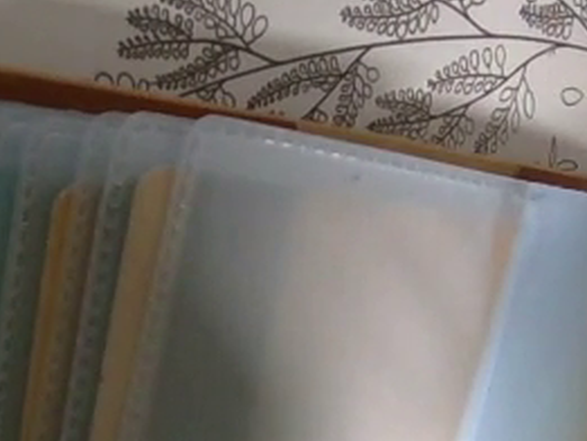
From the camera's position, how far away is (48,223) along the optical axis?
0.273ft

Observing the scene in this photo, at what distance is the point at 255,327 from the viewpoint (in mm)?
95

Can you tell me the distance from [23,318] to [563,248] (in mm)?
86

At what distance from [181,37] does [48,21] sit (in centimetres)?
1.6

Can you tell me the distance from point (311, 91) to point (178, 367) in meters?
0.04

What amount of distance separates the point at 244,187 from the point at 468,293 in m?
0.04

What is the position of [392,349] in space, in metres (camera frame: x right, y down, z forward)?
(0.012, 0.017, 0.111)

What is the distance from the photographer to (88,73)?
9.5 cm

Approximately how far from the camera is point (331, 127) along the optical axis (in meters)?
0.12

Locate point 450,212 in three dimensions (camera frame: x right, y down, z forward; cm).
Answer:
(2.0, -0.1, 11.4)

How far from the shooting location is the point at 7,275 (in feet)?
0.27

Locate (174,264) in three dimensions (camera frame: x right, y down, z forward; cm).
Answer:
(-1.2, 0.4, 8.7)

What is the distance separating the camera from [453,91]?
13.6 centimetres

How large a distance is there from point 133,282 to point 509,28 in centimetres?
8.2

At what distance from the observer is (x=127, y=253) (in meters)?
0.09

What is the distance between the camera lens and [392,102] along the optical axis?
127 millimetres

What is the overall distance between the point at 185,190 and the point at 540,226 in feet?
0.21

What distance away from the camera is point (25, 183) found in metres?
0.08
